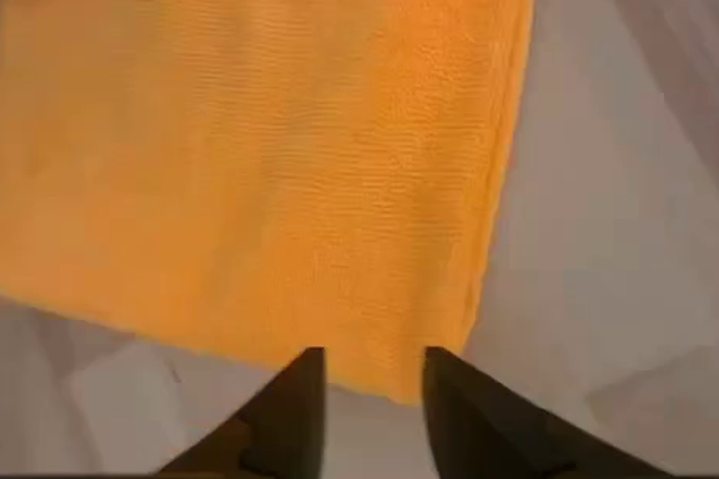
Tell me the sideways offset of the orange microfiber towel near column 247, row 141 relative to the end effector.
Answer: Left: 4.4 cm.
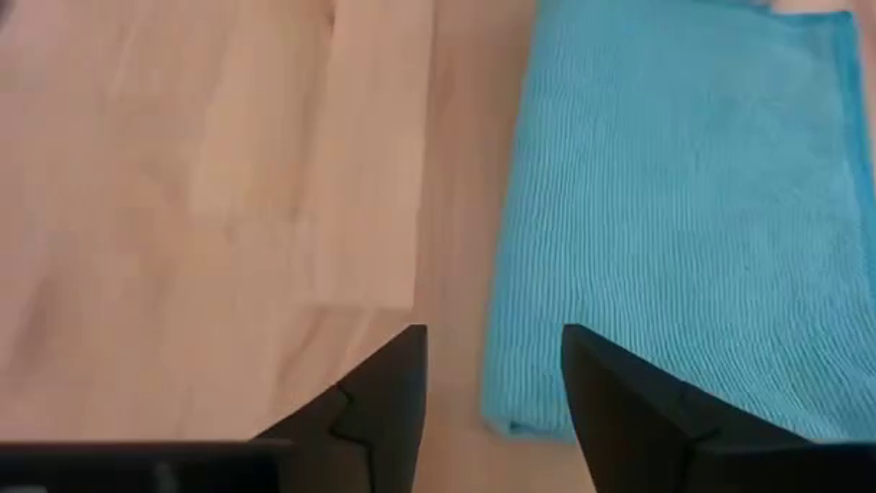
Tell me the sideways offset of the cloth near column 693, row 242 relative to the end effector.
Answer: Right: 8.5 cm.
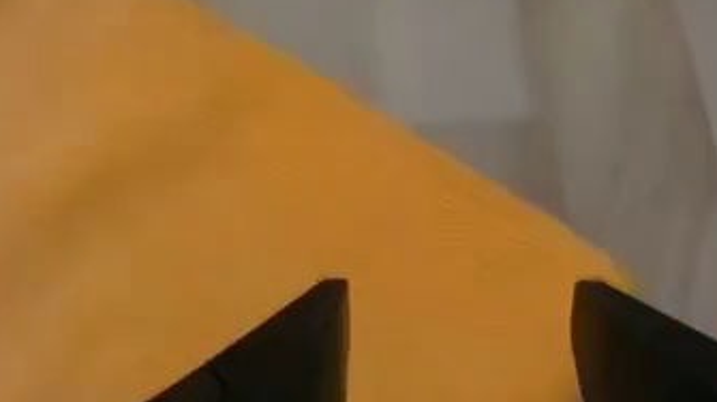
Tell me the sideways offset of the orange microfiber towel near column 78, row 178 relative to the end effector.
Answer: Left: 9.3 cm.
